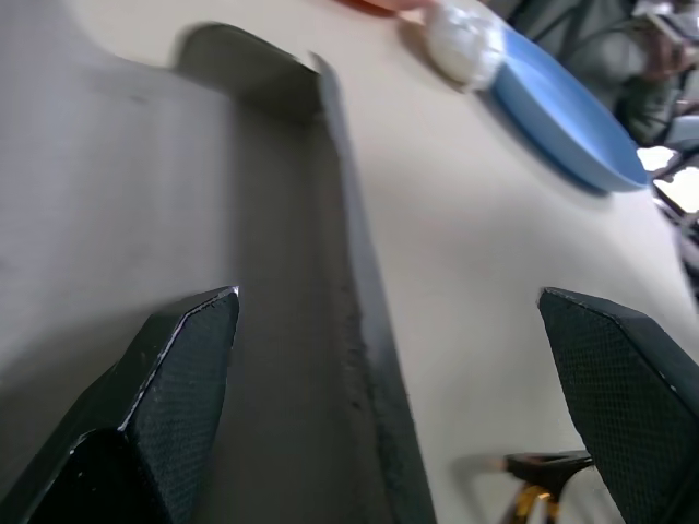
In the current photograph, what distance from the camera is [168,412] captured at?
0.214 ft

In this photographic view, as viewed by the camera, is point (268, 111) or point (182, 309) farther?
point (268, 111)

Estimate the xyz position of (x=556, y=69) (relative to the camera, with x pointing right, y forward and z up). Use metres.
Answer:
(0.226, 0.465, 0.214)

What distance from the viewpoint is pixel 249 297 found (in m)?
0.107

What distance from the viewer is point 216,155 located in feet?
0.423

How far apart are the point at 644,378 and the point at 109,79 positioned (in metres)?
0.154

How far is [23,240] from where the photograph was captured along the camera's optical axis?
0.297 ft

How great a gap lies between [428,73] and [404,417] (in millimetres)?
275

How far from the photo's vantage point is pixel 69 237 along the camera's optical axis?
0.315 ft

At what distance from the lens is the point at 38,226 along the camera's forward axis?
9.4cm

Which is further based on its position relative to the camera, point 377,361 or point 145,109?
point 145,109

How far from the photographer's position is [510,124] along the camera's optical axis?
33.8 cm

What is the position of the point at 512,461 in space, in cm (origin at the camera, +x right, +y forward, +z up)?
(4.9, 12.9, -5.9)

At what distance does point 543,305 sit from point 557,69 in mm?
459

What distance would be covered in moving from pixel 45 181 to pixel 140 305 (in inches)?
1.49

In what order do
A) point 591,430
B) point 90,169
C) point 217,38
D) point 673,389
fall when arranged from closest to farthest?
point 673,389 → point 591,430 → point 90,169 → point 217,38

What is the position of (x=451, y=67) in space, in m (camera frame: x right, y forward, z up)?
(0.072, 0.302, 0.140)

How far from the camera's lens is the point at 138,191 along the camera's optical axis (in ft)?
0.369

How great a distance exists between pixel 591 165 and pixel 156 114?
1.039ft

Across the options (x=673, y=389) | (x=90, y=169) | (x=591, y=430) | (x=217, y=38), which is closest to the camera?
(x=673, y=389)

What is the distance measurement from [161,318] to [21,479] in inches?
1.15

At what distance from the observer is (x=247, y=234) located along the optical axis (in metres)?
0.119

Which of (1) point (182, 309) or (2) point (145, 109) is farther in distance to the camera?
(2) point (145, 109)
